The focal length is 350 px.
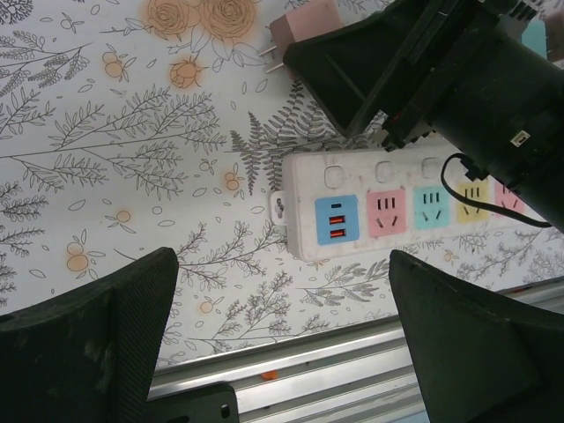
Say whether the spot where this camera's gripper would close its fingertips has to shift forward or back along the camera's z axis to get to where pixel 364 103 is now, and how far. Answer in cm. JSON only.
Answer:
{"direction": "forward", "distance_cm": 3.7}

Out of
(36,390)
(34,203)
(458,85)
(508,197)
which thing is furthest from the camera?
(508,197)

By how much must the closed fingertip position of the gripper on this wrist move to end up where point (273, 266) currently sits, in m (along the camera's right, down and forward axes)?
(-0.005, 0.024, 0.124)

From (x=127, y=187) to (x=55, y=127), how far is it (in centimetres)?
5.7

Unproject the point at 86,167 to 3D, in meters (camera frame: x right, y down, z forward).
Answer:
(-0.127, -0.029, 0.228)

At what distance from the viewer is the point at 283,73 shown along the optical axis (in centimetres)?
26.1

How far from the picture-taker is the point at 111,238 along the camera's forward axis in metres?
0.24

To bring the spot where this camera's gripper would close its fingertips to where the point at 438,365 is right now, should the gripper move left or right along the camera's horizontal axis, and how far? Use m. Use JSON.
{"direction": "right", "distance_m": 0.046}

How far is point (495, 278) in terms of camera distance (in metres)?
0.34

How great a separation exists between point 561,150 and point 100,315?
7.62 inches

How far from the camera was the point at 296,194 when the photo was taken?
0.24 meters

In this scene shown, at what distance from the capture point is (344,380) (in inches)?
11.94

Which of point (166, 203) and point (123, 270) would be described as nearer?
point (123, 270)

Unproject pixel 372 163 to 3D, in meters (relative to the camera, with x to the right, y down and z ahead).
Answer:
(0.070, -0.036, 0.256)

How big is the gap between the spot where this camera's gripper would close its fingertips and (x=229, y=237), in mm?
117

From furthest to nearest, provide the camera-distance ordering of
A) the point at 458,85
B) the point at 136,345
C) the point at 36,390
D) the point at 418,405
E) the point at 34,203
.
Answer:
the point at 418,405 → the point at 34,203 → the point at 458,85 → the point at 136,345 → the point at 36,390

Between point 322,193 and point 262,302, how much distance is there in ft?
0.33

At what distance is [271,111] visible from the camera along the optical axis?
0.26m

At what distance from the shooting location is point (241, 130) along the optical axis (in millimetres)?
255

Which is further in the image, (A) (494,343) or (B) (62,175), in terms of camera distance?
(B) (62,175)

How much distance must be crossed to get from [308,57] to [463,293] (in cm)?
17.4

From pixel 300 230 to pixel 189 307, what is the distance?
0.331 feet

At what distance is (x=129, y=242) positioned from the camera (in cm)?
24.0

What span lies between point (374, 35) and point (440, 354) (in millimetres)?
162

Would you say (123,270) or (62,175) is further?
(62,175)

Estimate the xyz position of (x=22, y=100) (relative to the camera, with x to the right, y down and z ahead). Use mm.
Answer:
(-160, -70, 213)

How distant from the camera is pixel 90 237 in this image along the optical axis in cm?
23.2
